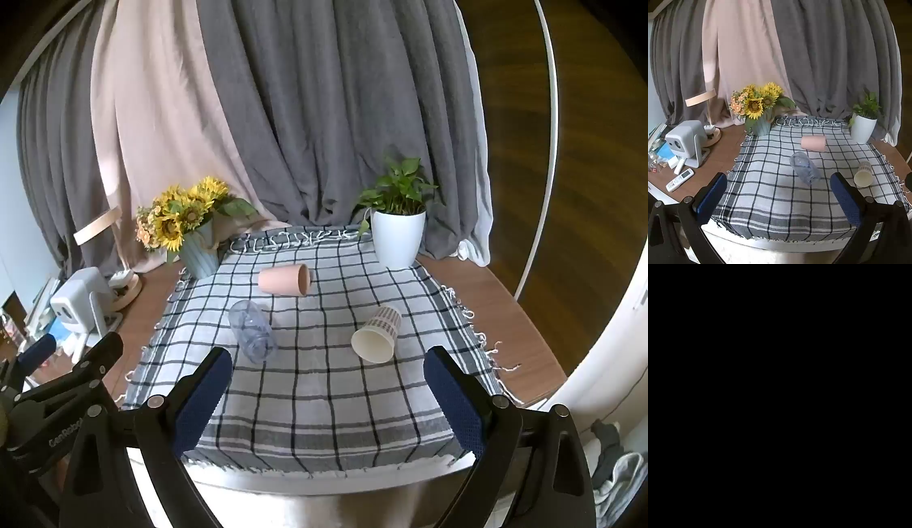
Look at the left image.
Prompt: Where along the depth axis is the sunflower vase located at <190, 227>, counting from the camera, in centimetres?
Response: I'd say 51.2 centimetres.

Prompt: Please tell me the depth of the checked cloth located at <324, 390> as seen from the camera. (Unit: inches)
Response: I'd estimate 14.7 inches.

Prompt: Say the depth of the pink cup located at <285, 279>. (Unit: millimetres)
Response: Roughly 540 millimetres.

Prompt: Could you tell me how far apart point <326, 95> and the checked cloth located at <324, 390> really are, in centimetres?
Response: Around 63.7 centimetres.

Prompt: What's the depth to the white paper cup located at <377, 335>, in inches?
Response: Roughly 15.1 inches from the viewpoint.

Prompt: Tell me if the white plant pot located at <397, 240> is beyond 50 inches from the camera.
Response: nope

